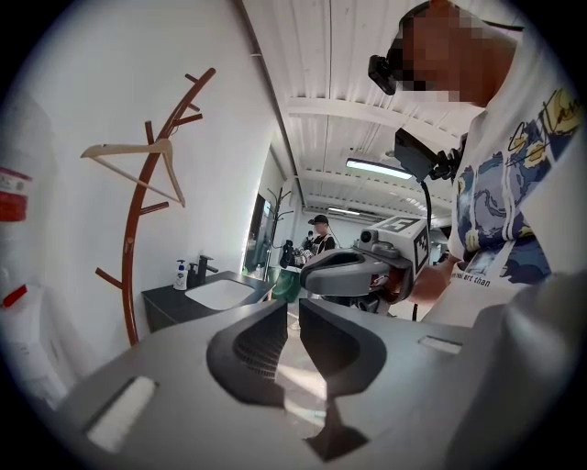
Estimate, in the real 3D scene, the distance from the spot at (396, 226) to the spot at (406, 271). They're about 0.06 m apart.
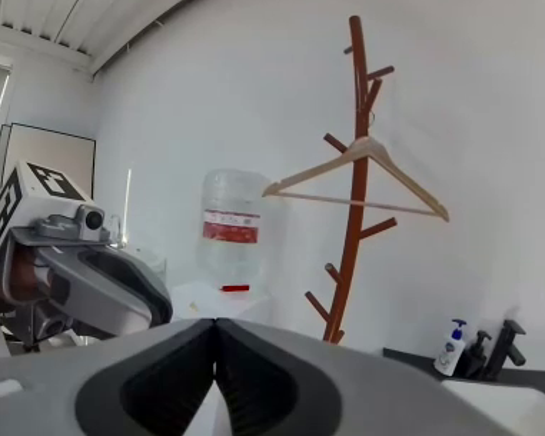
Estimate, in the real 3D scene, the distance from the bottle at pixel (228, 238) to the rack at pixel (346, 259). They're about 0.39 m apart.
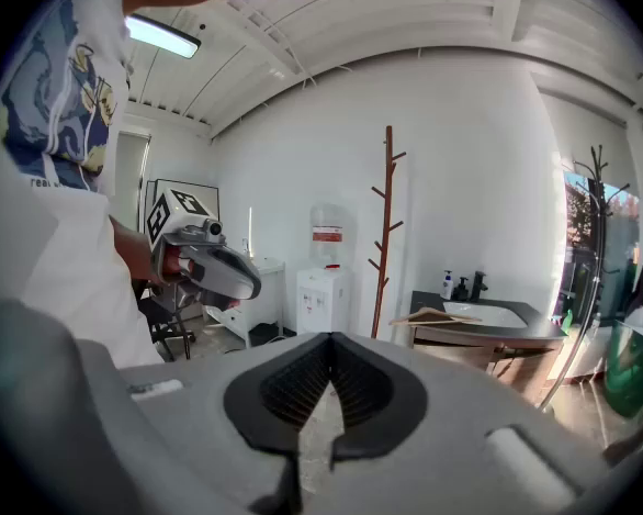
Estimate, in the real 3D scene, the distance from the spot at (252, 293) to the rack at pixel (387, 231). They're about 0.79 m apart.
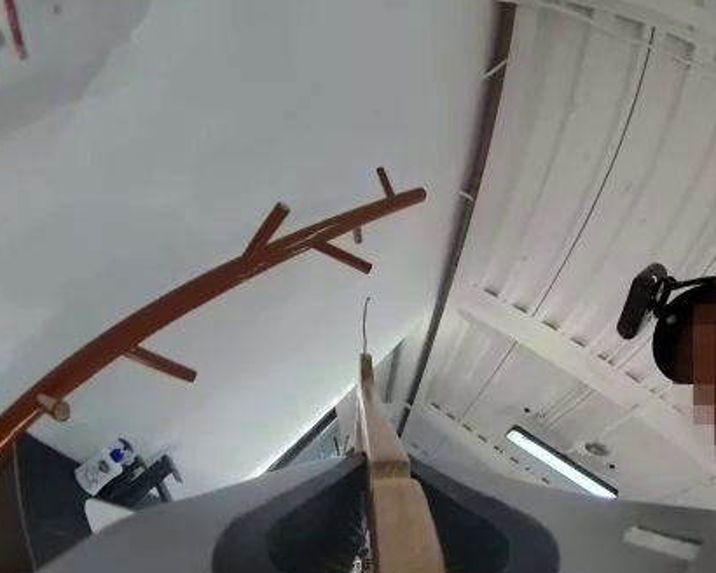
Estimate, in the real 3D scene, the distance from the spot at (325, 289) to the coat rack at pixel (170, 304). They're about 0.70 m apart.
